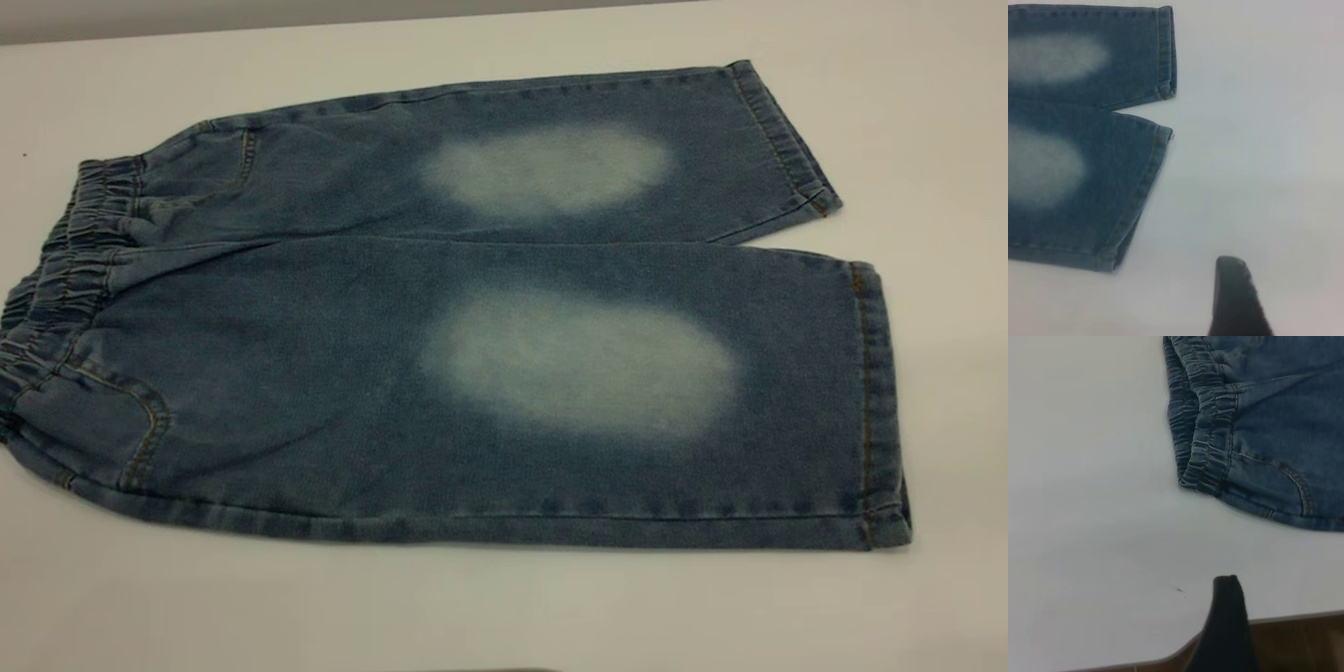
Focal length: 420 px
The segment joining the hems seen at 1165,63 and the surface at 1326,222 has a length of 0.279 m.
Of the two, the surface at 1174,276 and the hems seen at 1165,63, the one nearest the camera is the surface at 1174,276.
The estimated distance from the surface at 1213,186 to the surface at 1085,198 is 0.141 m.
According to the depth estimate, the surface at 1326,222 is 0.443 m from the camera.
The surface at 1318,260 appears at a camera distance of 0.422 m.
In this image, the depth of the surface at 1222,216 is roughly 0.451 m.
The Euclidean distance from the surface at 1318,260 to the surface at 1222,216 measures 0.101 m.
